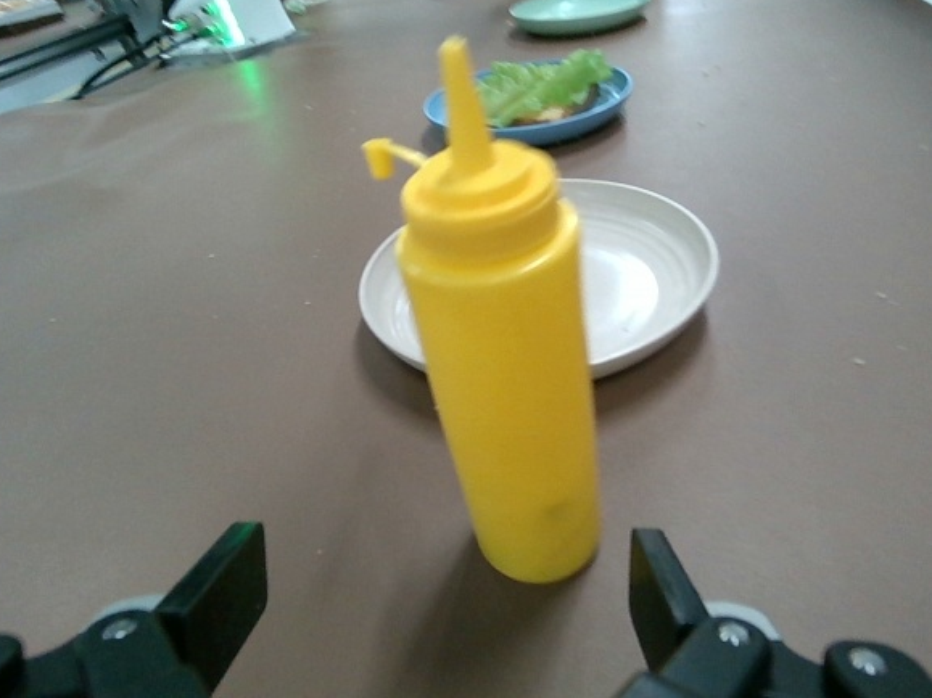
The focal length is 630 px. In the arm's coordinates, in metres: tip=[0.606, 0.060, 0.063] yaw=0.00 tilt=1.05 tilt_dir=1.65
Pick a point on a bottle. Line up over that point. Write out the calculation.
Bottle: at (499, 361)
Spot straight below the gripper: (492, 656)
Error right in the image ≈ 0.018 m
Error up in the image ≈ 0.023 m
Image right, in the arm's axes = (cos(yaw), sin(yaw)) = (cos(0.00), sin(0.00)) = (1.000, 0.000)
Image up, in the arm's axes = (-sin(yaw), cos(yaw)) = (0.000, 1.000)
Move = error right · image right + error up · image up = 0.018 · (1.000, 0.000) + 0.023 · (0.000, 1.000) = (0.018, 0.023) m
Goal = tip + move = (0.606, 0.060) + (0.018, 0.023) = (0.624, 0.083) m
Distance to move = √(0.018² + 0.023²) = 0.029 m
Lined up already (within 0.02 m)? 0.029 ≥ 0.02, so no
